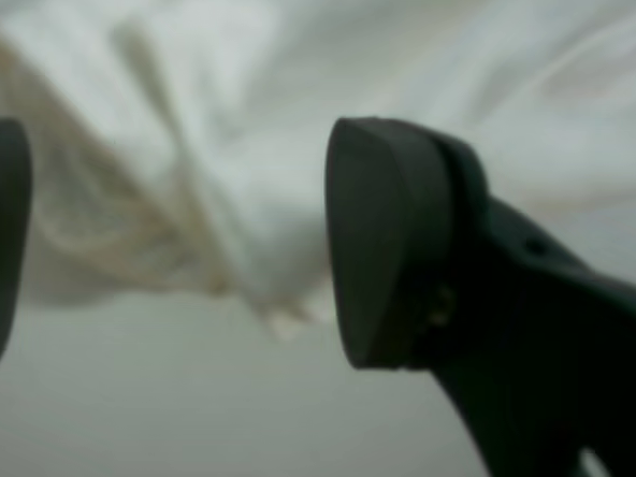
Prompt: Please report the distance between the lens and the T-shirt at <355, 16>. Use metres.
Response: around 0.179 metres

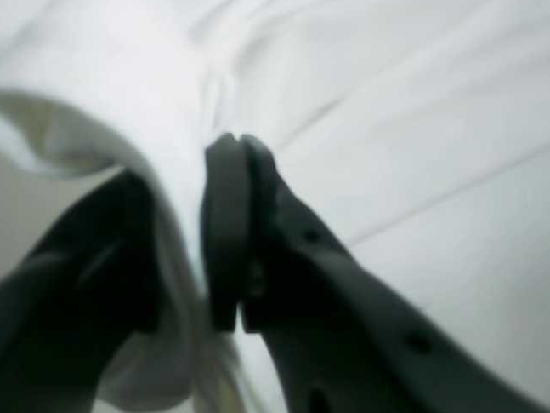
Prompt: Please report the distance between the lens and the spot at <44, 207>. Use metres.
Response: around 0.221 metres

